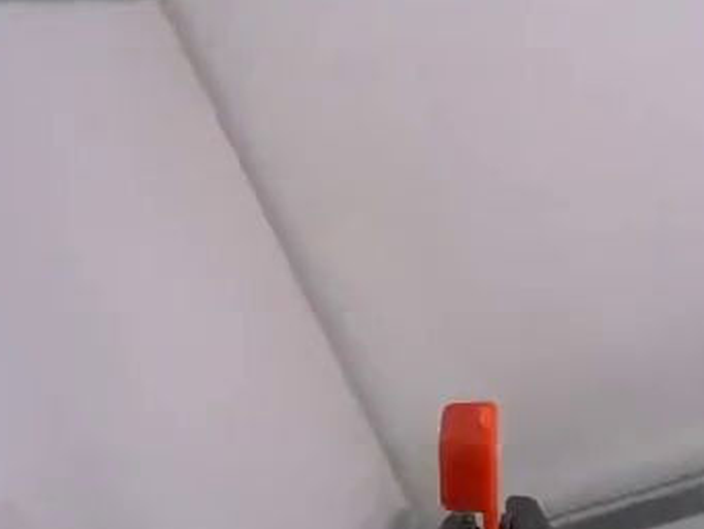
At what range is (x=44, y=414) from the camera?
0.603m

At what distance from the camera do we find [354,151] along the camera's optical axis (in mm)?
966

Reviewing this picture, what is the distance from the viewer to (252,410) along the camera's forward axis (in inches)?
32.94

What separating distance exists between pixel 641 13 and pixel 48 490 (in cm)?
70.4

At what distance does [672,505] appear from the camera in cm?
93.1

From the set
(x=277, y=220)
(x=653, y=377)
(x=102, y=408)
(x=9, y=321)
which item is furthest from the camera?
(x=277, y=220)

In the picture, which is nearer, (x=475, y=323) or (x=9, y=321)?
(x=9, y=321)

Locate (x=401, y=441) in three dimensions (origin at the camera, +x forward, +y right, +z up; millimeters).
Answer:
(1061, 67, -230)

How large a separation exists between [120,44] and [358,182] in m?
0.294

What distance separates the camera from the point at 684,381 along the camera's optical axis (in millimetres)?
933

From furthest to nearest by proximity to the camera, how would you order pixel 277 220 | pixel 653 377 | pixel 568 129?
pixel 277 220, pixel 653 377, pixel 568 129

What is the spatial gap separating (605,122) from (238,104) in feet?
1.419

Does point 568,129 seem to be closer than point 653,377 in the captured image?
Yes

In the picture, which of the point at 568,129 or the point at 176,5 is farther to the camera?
the point at 176,5

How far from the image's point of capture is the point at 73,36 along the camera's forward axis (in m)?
0.792

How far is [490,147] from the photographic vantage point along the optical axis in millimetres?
916

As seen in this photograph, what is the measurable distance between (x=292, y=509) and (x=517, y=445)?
1.072 feet

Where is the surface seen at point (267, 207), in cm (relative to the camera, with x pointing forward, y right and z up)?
(101.7, -10.0, 7.0)

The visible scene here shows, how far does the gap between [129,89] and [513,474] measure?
647 millimetres

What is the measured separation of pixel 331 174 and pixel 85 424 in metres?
0.448

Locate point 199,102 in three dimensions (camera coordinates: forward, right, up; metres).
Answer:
(0.966, -0.172, 0.187)

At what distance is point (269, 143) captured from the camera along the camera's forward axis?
39.09 inches

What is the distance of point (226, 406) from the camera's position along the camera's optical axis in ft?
2.624
